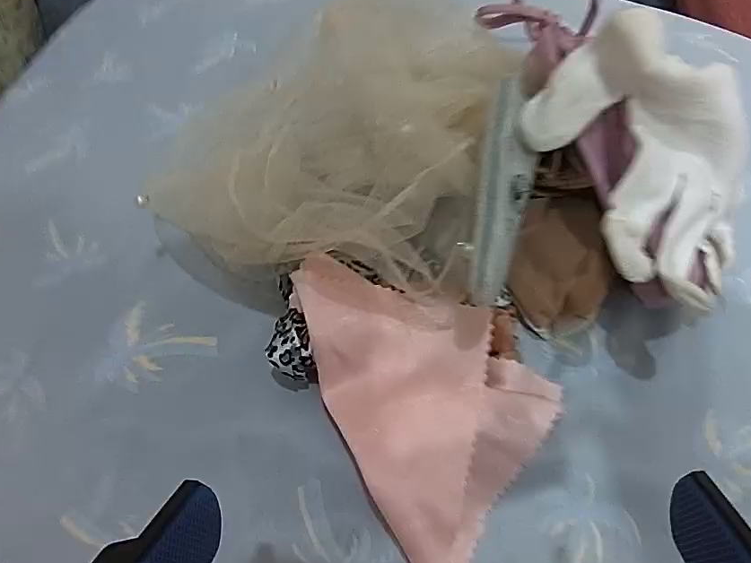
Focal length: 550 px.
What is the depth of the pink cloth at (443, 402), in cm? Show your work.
True size: about 6.9 cm
Opposite edges: (352, 453), (514, 363)
Size in the image = sqrt((514 - 352)^2 + (453 - 363)^2) = 185 px
Depth = focal length * true size / size in the image = 550 * 6.9 / 185 = 20.5 cm
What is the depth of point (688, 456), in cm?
20.7
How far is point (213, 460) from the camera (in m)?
0.192
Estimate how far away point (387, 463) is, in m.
0.182
